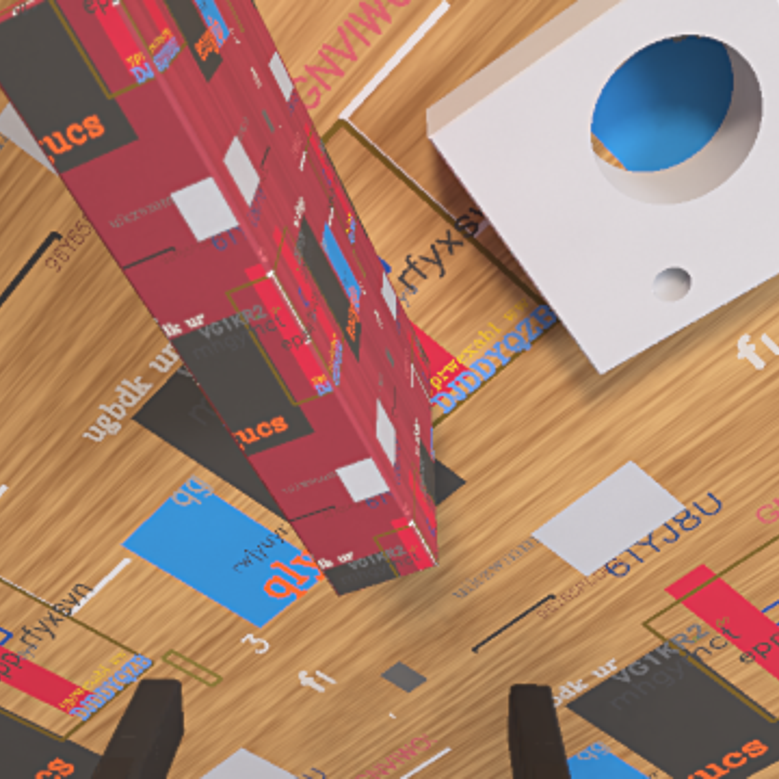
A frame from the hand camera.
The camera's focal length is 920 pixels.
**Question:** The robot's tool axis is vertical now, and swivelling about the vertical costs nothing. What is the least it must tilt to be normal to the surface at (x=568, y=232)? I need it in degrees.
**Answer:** 0

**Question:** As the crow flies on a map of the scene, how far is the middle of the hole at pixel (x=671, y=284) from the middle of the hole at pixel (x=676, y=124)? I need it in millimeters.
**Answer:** 34

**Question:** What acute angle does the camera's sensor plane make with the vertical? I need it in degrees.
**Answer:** 57

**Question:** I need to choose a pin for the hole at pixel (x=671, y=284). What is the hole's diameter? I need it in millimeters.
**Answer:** 8

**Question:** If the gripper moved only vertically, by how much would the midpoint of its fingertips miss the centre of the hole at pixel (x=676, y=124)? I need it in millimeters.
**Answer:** 83

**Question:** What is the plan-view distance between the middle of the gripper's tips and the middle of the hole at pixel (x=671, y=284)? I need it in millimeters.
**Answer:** 69

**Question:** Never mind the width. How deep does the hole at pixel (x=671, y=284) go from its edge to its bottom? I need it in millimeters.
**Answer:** 4

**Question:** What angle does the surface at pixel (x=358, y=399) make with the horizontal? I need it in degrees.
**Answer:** 89

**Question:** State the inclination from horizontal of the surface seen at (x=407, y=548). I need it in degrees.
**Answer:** 1

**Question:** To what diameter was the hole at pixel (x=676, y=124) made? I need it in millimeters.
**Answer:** 33

